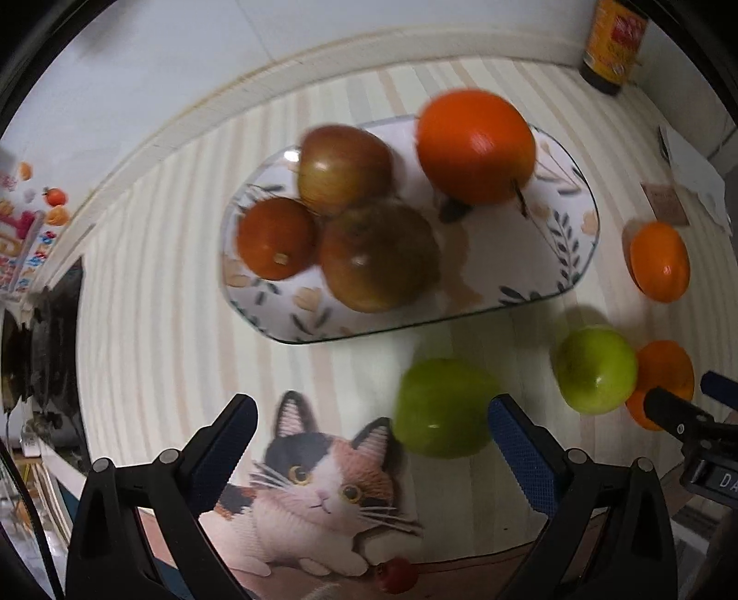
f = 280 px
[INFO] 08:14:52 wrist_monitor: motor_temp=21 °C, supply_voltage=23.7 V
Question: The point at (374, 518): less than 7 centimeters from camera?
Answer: Nope

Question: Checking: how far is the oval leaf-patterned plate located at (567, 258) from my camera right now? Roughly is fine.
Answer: 15 centimeters

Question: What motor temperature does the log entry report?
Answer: The log entry reports a motor temperature of 21 °C.

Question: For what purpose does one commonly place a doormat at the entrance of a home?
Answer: A doormat allows people to wipe dirt and moisture from their shoes before entering.

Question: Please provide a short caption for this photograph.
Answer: Assorted fruit on a striped tabletop

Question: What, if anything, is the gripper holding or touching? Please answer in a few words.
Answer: Possibly touching a green fruit

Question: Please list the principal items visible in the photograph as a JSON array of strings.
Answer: ["patterned plate", "orange fruits", "brownish-red round fruits", "green fruits", "cat picture", "striped table surface", "bottle with an orange label", "gripper fingers"]

